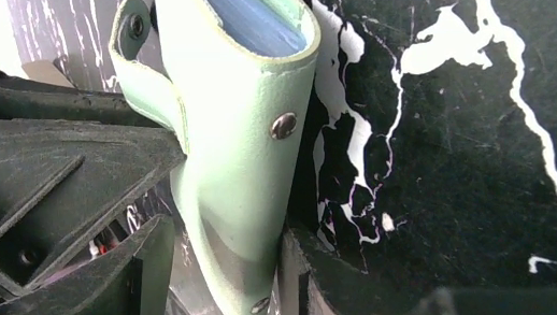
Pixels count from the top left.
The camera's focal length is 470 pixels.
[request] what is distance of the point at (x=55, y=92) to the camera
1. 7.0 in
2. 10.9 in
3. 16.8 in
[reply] 1
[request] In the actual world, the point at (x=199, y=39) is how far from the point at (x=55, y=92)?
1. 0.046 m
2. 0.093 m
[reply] 2
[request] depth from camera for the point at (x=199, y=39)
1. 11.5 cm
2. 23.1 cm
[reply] 1
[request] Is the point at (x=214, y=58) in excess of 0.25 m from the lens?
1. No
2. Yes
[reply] 1
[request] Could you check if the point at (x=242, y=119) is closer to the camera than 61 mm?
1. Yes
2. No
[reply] 2
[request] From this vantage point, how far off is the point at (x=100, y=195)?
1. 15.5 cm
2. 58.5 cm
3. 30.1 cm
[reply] 1
